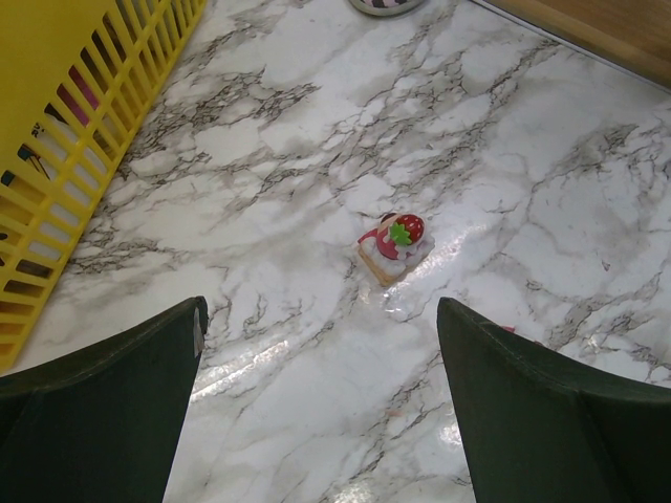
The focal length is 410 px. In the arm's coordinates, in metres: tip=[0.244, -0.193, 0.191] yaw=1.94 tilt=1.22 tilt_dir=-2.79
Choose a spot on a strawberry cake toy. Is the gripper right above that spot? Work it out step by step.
Strawberry cake toy: at (394, 246)
Going straight down, the gripper lands at: (320, 358)
Error right in the picture ≈ 0.052 m
Error up in the picture ≈ 0.072 m
Picture right, in the arm's axes = (cos(yaw), sin(yaw)) = (cos(1.94), sin(1.94)) = (-0.361, 0.933)
Picture up, in the arm's axes = (-sin(yaw), cos(yaw)) = (-0.933, -0.361)
Move = error right * picture right + error up * picture up = 0.052 * (-0.361, 0.933) + 0.072 * (-0.933, -0.361) = (-0.086, 0.023) m
Goal = tip + move = (0.244, -0.193) + (-0.086, 0.023) = (0.158, -0.170) m
Distance to move = sqrt((-0.086)^2 + 0.023^2) = 0.089 m
Lined up (within 0.02 m)? 0.089 >= 0.02, so no
